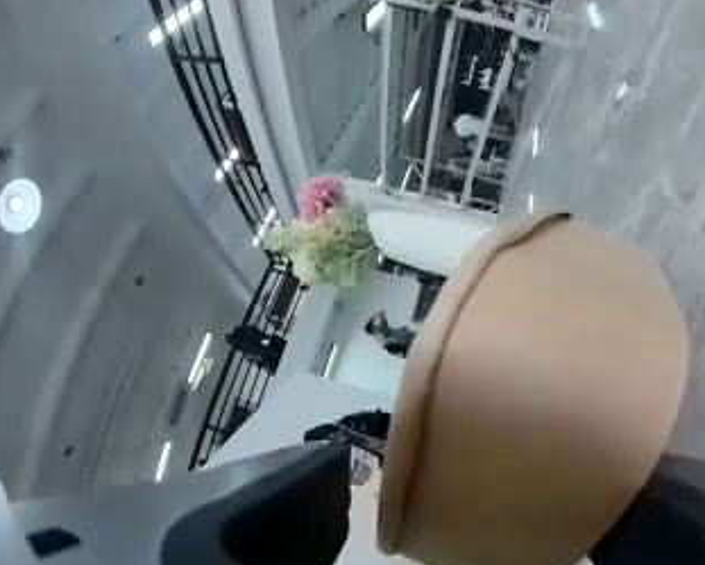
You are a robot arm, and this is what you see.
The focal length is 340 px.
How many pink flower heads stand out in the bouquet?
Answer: One
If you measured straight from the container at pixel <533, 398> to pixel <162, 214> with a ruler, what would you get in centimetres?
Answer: approximately 657cm
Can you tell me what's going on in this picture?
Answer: A tilted indoor view shows a large tan, rounded object close to the camera between dark gripper parts, with a white vase of pink and pale green flowers and metal-framed shelving behind it.
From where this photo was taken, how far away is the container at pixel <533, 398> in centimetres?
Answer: approximately 11cm
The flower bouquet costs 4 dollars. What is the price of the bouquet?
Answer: 4 dollars
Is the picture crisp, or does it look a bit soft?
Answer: It looks somewhat soft and blurry, especially in the background.
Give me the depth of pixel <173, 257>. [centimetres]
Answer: approximately 678cm
